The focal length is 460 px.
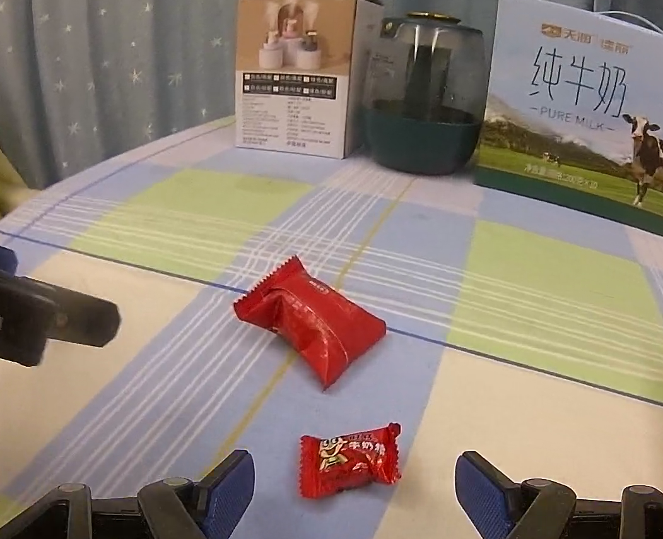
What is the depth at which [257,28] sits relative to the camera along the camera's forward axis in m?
0.469

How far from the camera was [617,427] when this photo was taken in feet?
0.623

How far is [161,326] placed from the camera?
0.251 metres

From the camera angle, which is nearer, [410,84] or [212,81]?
[410,84]

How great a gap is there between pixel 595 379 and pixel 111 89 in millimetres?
1017

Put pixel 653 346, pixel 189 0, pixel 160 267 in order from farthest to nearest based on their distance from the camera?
1. pixel 189 0
2. pixel 160 267
3. pixel 653 346

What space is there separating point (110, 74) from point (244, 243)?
79.7cm

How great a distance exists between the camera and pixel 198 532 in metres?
0.068

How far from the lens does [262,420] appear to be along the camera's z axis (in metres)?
0.196

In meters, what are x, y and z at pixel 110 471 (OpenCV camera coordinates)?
(-0.093, 0.080, 0.168)

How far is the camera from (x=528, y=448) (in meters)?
0.182

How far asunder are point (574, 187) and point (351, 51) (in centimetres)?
26.0

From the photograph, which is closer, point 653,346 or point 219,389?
point 219,389

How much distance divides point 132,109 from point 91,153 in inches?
8.49

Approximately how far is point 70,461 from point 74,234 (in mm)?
238

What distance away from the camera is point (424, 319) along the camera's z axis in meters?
0.262

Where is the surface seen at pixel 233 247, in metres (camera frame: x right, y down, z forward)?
(-0.068, -0.017, 0.328)

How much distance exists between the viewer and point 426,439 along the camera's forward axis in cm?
18.8

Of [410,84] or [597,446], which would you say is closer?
[597,446]

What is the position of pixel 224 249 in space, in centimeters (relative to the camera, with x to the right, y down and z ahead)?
(-7.4, -1.5, 32.6)

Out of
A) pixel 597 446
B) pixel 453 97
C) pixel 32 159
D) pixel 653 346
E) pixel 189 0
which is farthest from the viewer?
pixel 32 159

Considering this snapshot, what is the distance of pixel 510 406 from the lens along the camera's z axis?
0.670 ft

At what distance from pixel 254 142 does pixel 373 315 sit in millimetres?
355
